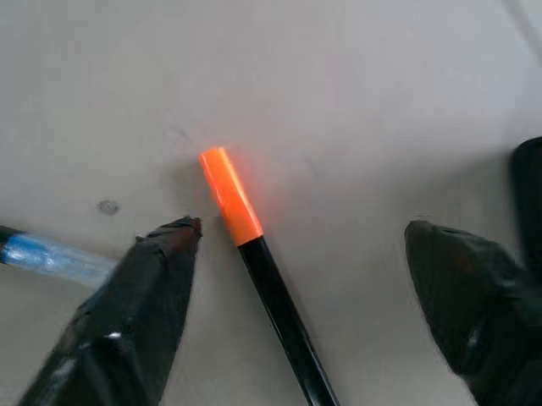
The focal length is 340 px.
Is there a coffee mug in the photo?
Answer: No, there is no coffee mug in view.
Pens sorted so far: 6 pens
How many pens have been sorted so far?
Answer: 6 pens
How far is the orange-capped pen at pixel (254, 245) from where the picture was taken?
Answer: 125 millimeters
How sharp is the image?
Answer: The image is rather soft and slightly blurry, without much fine detail.
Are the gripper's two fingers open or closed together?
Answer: The gripper's fingers are open, with a wide gap between them.
